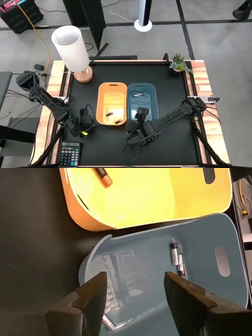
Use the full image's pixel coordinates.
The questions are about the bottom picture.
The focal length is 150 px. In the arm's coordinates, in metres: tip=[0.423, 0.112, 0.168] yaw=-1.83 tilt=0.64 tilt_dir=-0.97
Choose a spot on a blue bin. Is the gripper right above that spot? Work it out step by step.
Blue bin: at (156, 261)
Spot straight below the gripper: (85, 272)
Error right in the image ≈ 0.148 m
Error up in the image ≈ 0.022 m
Image right, in the arm's axes = (cos(yaw), sin(yaw)) = (cos(-1.83), sin(-1.83)) = (-0.256, -0.967)
Image up, in the arm's axes = (-sin(yaw), cos(yaw)) = (0.967, -0.256)
Move = error right × image right + error up × image up = 0.148 × (-0.256, -0.967) + 0.022 × (0.967, -0.256) = (-0.017, -0.149) m
Target = tip + move = (0.423, 0.112) + (-0.017, -0.149) = (0.406, -0.037) m
Distance to move = √((-0.017)² + (-0.149)²) = 0.150 m
Lined up (within 0.02 m)? 0.150 ≥ 0.02, so no
